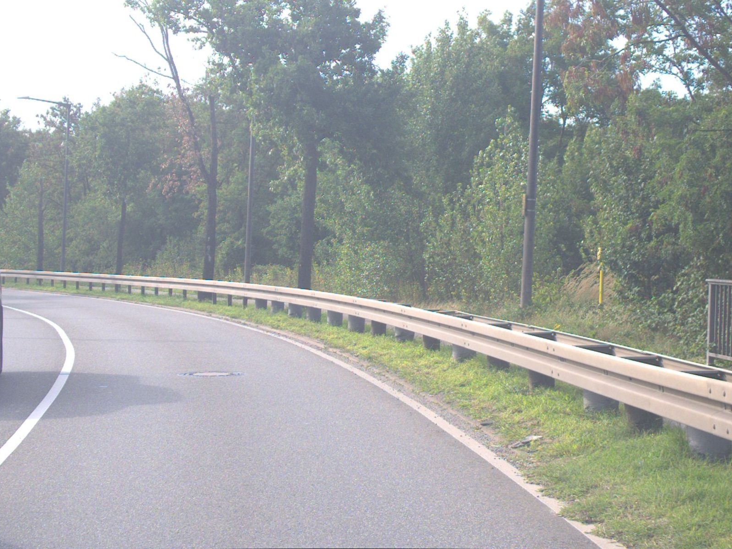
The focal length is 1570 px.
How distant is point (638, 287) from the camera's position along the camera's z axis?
80.2 ft

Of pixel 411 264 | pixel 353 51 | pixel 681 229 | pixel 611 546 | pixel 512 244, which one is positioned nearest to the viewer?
pixel 611 546

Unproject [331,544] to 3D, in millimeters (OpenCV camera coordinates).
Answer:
(-183, 1419, 8293)

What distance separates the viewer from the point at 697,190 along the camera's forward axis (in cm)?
2107

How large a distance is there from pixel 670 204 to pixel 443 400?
9.83 metres

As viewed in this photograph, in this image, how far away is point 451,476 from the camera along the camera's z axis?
10601 mm

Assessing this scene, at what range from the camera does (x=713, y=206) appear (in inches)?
840

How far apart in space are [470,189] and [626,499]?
120 ft

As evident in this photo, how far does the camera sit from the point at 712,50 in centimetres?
1944

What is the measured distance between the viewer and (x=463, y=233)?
4618 cm

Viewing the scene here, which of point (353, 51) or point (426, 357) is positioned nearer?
point (426, 357)

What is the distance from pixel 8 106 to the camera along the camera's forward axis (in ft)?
261

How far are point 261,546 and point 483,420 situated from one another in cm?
538

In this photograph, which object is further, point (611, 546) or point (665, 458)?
point (665, 458)

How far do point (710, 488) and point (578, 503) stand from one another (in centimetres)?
84

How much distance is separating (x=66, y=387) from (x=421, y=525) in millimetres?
9768

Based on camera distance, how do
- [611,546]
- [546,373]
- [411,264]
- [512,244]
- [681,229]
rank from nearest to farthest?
[611,546] < [546,373] < [681,229] < [512,244] < [411,264]

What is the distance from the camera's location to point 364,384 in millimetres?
17691

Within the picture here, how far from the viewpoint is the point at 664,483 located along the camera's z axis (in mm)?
9192

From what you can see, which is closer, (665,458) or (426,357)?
(665,458)

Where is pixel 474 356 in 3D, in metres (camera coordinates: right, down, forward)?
(1.26, 0.94, 18.29)

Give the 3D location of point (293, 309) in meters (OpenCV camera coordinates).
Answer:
(-1.56, 0.76, 33.87)

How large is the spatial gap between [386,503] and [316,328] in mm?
18123
